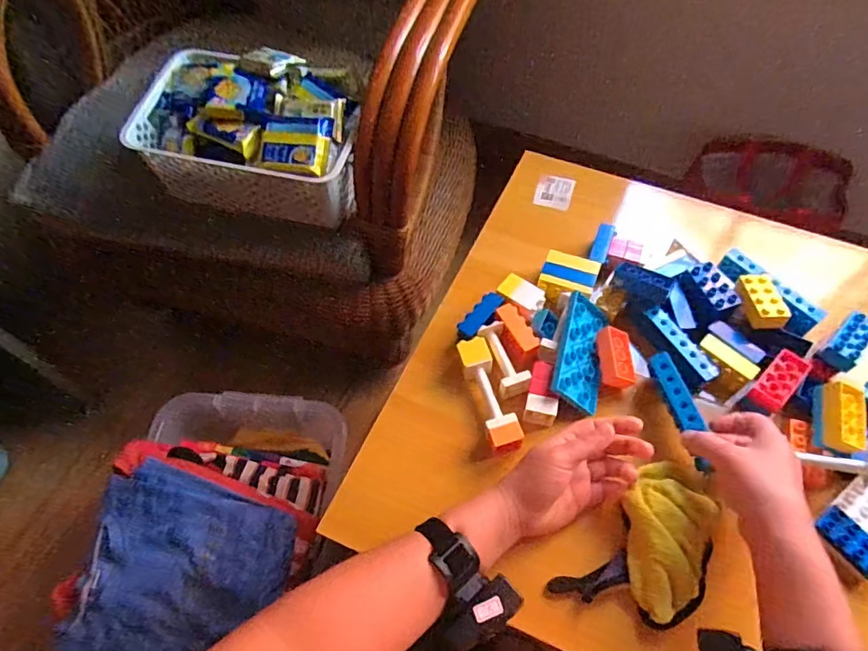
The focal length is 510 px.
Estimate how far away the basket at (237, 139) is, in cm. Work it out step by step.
Opposite edges: (118, 133), (354, 133)
Real span: about 33.7 cm
Span in pixels = 354 - 118 = 236 px
Distance = focal length * real span / span in pixels = 510 * 33.7 / 236 = 72.8 cm
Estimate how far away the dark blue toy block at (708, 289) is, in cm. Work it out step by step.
Opposite edges: (697, 264), (724, 319)
Real span: about 6.9 cm
Span in pixels = sqrt((724 - 697)^2 + (319 - 264)^2) = 61 px
Distance = focal length * real span / span in pixels = 510 * 6.9 / 61 = 57.7 cm
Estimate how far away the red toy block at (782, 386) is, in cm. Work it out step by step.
Opposite edges: (797, 354), (751, 411)
Real span: about 7.6 cm
Span in pixels = sqrt((797 - 751)^2 + (411 - 354)^2) = 73 px
Distance = focal length * real span / span in pixels = 510 * 7.6 / 73 = 53.1 cm
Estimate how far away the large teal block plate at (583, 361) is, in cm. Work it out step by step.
Opposite edges: (586, 297), (572, 408)
Real span: about 12.1 cm
Span in pixels = sqrt((586 - 572)^2 + (408 - 297)^2) = 112 px
Distance = focal length * real span / span in pixels = 510 * 12.1 / 112 = 55.1 cm
